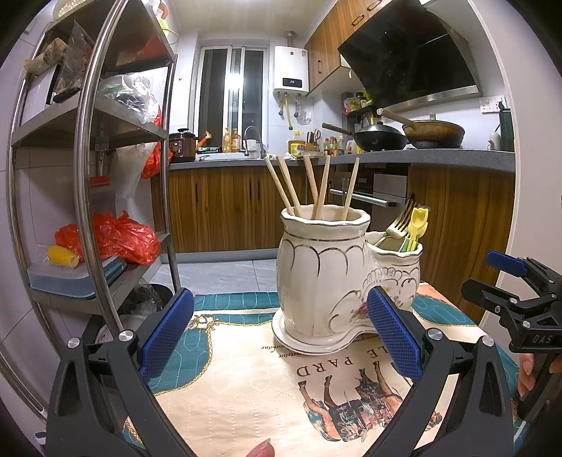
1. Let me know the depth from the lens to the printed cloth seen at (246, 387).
I'd say 16.5 centimetres.
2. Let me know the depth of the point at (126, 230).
I'd say 53.8 centimetres.
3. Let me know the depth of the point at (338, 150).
I'd say 176.9 centimetres.
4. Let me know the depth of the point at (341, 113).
I'd say 183.2 centimetres.
